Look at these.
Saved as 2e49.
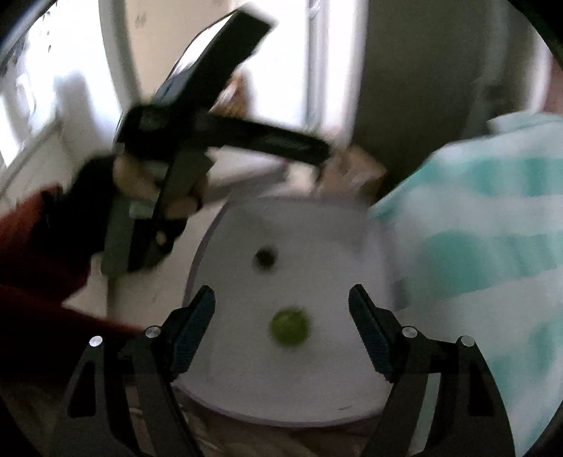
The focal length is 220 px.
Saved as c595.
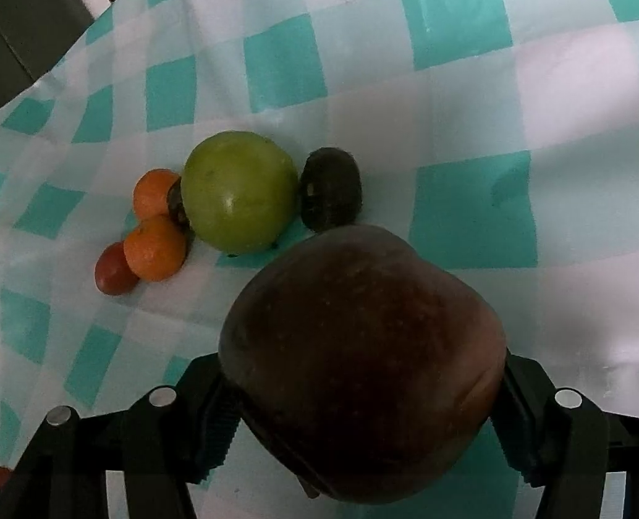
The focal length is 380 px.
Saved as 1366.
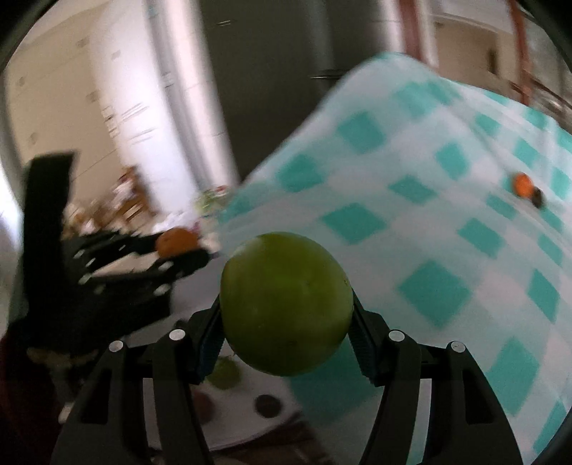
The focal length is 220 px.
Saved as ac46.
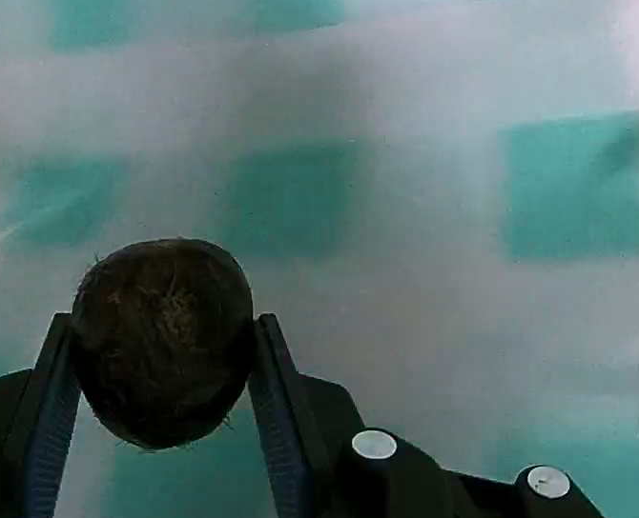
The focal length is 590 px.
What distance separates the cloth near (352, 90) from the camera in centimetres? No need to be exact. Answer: about 23 cm
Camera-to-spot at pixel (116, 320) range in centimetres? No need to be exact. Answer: about 10 cm
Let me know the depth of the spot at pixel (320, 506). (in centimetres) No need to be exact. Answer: about 7 cm
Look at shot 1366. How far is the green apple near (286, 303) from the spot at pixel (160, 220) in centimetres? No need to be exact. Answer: about 184 cm
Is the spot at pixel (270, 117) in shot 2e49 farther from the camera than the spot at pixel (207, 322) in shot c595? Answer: yes
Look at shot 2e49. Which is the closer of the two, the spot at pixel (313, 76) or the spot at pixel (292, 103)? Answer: the spot at pixel (313, 76)
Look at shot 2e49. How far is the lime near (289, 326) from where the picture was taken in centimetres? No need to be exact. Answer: about 27 cm
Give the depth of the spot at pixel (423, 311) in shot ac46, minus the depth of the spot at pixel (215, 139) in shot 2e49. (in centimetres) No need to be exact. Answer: 7 cm
